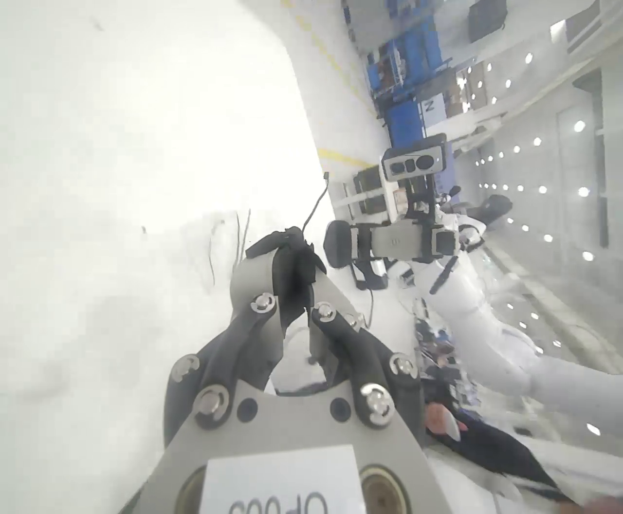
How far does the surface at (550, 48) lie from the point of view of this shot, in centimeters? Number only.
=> 389.1
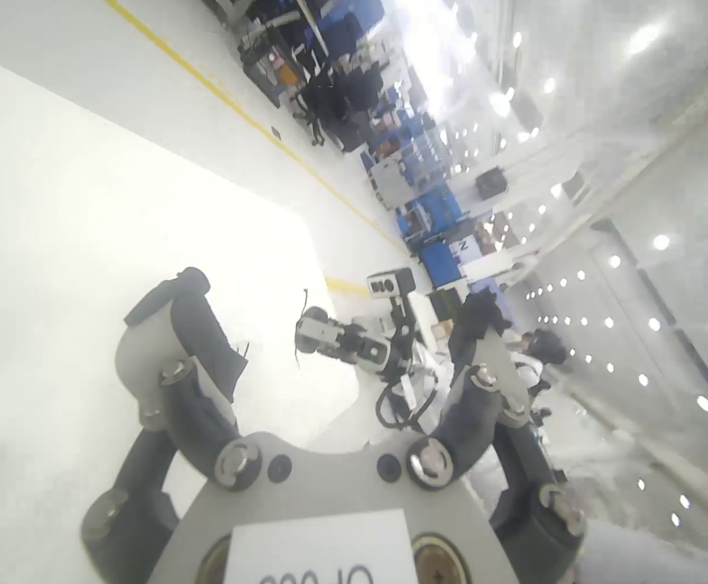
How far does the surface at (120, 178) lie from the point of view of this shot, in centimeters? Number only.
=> 35.9
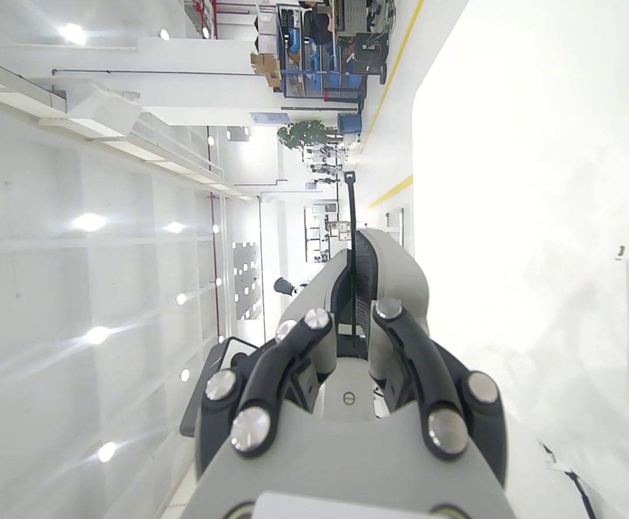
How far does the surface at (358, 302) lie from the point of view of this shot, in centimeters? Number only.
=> 12.1
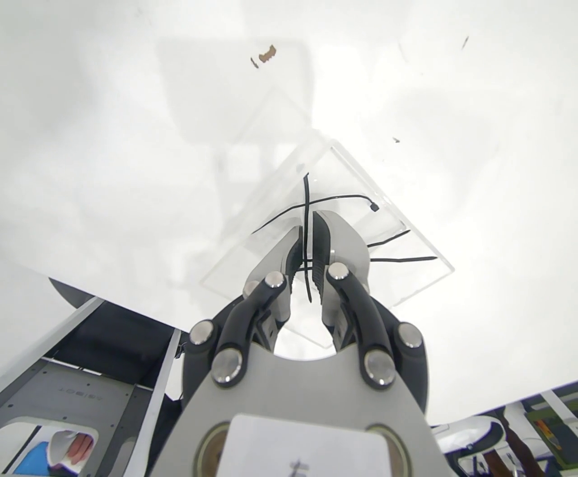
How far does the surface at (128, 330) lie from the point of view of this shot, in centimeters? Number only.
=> 48.6
